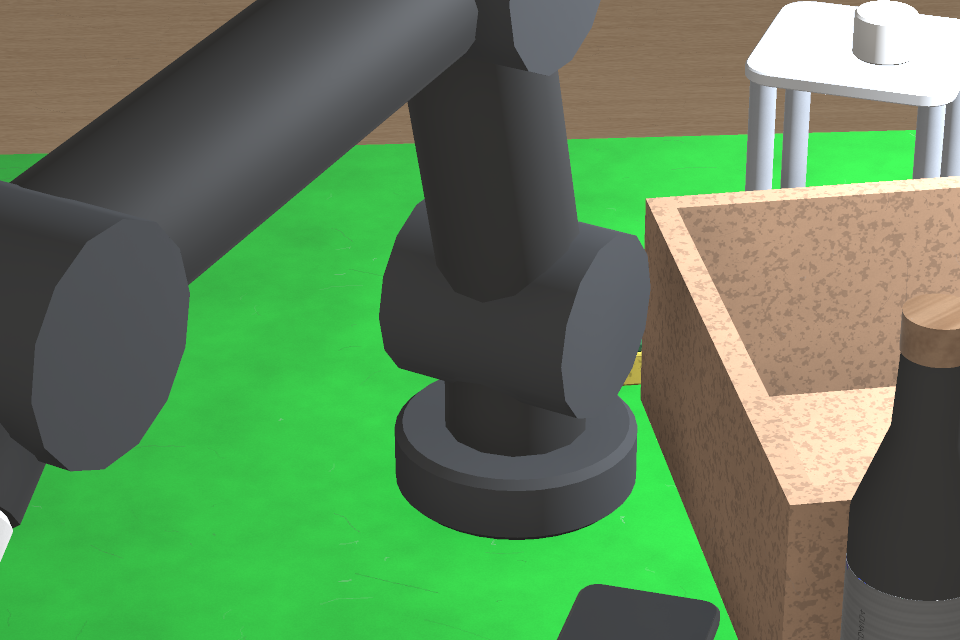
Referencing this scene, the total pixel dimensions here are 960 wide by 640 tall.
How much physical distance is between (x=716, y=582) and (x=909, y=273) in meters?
0.230

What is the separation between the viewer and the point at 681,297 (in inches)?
52.70

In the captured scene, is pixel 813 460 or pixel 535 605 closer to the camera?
pixel 535 605

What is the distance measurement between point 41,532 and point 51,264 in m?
0.438

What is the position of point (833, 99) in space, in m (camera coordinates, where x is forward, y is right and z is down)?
(3.563, 0.463, -0.289)

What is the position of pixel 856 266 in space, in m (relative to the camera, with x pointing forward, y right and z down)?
(1.432, 0.198, -0.028)

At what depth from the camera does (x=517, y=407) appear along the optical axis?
133.4cm

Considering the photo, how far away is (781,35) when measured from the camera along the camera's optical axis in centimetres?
158.6

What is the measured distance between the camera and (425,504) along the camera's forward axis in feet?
4.444

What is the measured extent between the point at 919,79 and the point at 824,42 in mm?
72

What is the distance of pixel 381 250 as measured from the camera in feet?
5.327

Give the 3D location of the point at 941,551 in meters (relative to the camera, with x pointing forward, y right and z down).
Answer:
(1.083, 0.184, 0.092)

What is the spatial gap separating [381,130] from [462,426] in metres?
2.155

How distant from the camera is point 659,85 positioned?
360.7 cm

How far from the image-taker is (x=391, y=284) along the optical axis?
1.326 meters

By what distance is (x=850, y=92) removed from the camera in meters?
1.524

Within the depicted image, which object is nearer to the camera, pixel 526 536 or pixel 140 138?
pixel 140 138

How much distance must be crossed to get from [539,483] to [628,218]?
365 mm

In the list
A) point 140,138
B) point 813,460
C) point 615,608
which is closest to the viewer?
point 140,138

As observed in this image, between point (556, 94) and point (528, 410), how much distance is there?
0.560 ft

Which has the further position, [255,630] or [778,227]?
[778,227]

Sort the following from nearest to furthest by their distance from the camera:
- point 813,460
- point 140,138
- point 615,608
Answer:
point 140,138 → point 615,608 → point 813,460

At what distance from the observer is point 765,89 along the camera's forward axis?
5.071 ft
